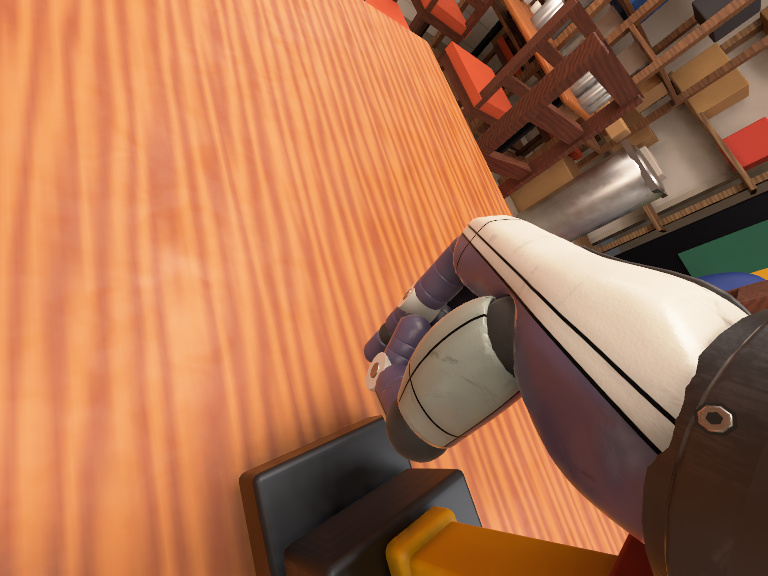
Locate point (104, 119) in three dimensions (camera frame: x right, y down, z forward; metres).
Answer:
(-0.196, -0.118, 0.223)

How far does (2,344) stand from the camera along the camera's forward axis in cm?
15.3

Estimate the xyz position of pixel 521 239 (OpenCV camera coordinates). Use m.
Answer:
(0.040, -0.014, 0.093)

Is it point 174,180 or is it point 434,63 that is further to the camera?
point 434,63

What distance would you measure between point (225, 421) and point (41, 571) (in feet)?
0.280

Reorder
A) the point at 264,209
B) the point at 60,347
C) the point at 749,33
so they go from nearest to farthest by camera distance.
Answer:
the point at 60,347
the point at 264,209
the point at 749,33

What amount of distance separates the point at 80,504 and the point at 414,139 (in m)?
0.498

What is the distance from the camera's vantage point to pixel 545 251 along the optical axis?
0.083 metres

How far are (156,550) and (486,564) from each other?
157 millimetres

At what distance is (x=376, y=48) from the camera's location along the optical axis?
52.6 cm

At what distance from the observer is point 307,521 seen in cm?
16.7

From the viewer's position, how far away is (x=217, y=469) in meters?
0.182

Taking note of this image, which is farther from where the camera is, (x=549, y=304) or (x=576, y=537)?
(x=576, y=537)

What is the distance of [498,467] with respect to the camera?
31.1 centimetres

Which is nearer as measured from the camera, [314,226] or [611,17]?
[314,226]

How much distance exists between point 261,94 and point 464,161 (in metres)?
0.350

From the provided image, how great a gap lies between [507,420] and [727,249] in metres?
2.976

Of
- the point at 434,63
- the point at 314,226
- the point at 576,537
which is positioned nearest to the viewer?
the point at 314,226

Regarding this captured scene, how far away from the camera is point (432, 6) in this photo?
1804 mm

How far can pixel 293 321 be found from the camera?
245 mm

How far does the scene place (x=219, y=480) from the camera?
18.0 cm

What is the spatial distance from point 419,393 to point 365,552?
0.091m

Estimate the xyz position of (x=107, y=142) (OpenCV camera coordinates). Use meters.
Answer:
(-0.189, -0.100, 0.218)
